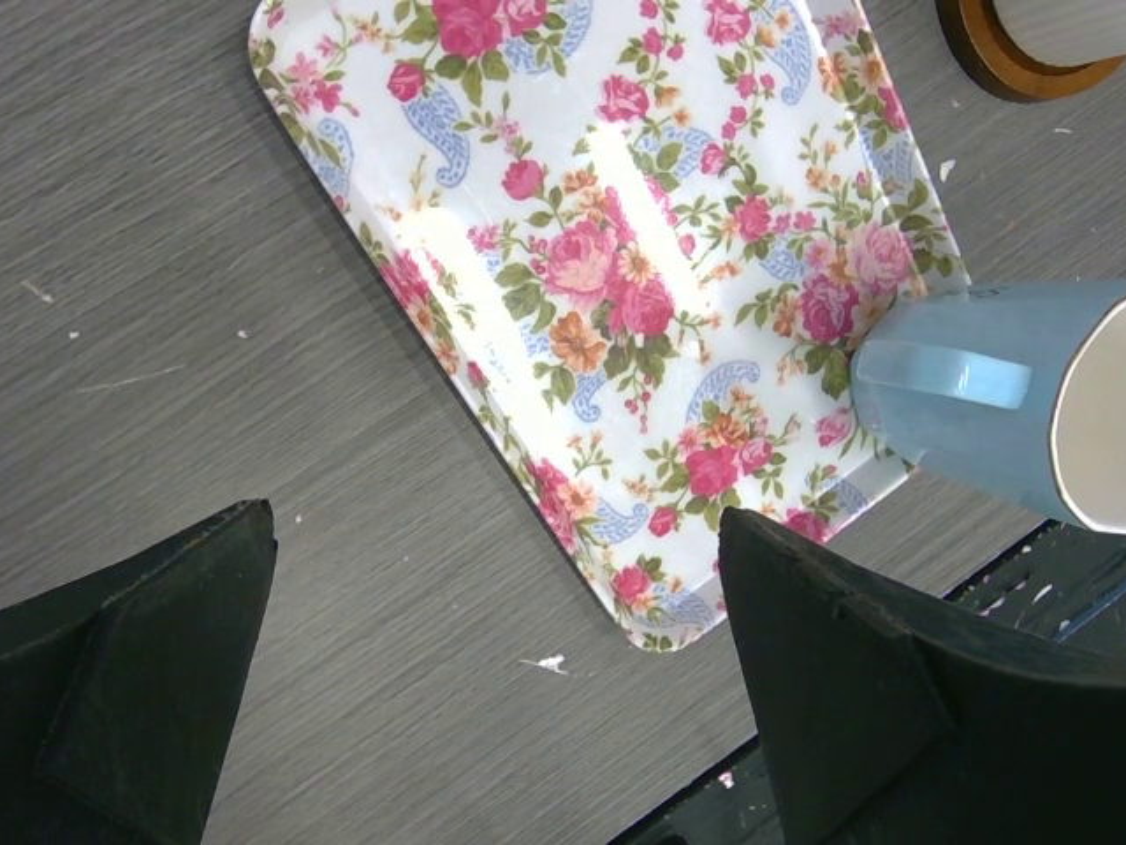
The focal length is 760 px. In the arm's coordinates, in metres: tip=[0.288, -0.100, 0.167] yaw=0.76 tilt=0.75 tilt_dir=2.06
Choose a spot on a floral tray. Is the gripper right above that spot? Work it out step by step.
Floral tray: pixel (623, 175)
Going straight down, the gripper lands at: (403, 414)
Gap right in the image ≈ 0.087 m
Gap up in the image ≈ 0.091 m
Image right, in the arm's axes = (cos(yaw), sin(yaw)) = (cos(0.76), sin(0.76)) = (0.725, 0.689)
Image up, in the arm's axes = (-sin(yaw), cos(yaw)) = (-0.689, 0.725)
Move = gap right × image right + gap up × image up = 0.087 × (0.725, 0.689) + 0.091 × (-0.689, 0.725) = (0.000, 0.126) m
New position = tip + move = (0.288, -0.100) + (0.000, 0.126) = (0.288, 0.026) m
Distance to move = √(0.000² + 0.126²) = 0.126 m
Lined up (within 0.02 m)? 0.126 ≥ 0.02, so no
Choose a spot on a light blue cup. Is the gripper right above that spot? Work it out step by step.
Light blue cup: pixel (1052, 391)
Going straight down, the gripper lands at: (403, 414)
Gap right in the image ≈ 0.184 m
Gap up in the image ≈ 0.015 m
Image right, in the arm's axes = (cos(yaw), sin(yaw)) = (cos(0.76), sin(0.76)) = (0.725, 0.689)
Image up, in the arm's axes = (-sin(yaw), cos(yaw)) = (-0.689, 0.725)
Move = gap right × image right + gap up × image up = 0.184 × (0.725, 0.689) + 0.015 × (-0.689, 0.725) = (0.123, 0.138) m
New position = tip + move = (0.288, -0.100) + (0.123, 0.138) = (0.411, 0.038) m
Distance to move = √(0.123² + 0.138²) = 0.185 m
Lined up (within 0.02 m)? 0.185 ≥ 0.02, so no
